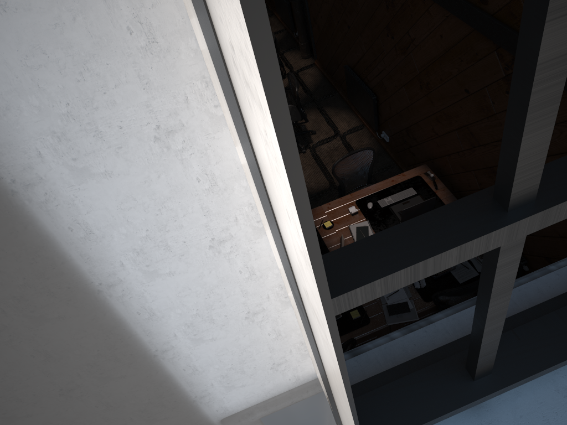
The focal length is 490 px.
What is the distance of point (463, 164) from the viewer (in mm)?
5226

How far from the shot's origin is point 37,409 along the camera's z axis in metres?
1.46

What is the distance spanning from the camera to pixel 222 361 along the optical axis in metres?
1.62

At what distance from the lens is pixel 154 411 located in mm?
1692

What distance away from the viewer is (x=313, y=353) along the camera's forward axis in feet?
4.06

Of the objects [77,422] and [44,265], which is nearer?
[44,265]

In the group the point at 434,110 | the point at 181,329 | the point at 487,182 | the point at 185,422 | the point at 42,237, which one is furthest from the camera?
the point at 434,110

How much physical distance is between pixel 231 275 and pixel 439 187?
4700 mm

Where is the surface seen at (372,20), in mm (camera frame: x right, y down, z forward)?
(1100, -2375, 6077)

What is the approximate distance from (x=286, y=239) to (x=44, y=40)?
53 centimetres

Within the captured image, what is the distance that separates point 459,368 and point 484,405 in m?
0.26

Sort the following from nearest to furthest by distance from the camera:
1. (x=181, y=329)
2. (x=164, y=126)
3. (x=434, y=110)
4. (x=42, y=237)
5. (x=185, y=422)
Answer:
(x=164, y=126) < (x=42, y=237) < (x=181, y=329) < (x=185, y=422) < (x=434, y=110)

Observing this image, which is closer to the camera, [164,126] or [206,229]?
[164,126]

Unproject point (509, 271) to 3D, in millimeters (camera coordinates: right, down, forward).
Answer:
(511, 134, 1112)

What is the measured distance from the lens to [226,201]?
1.16 m

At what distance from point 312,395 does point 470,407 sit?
705 millimetres

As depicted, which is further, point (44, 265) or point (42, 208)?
point (44, 265)

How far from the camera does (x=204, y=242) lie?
1.22 m

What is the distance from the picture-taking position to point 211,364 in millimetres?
1611

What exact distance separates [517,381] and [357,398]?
0.49 meters

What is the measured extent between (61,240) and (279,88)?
0.75 meters

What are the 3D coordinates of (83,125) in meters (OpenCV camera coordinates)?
(-0.37, -0.16, 0.92)

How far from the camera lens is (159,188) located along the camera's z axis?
1.07m
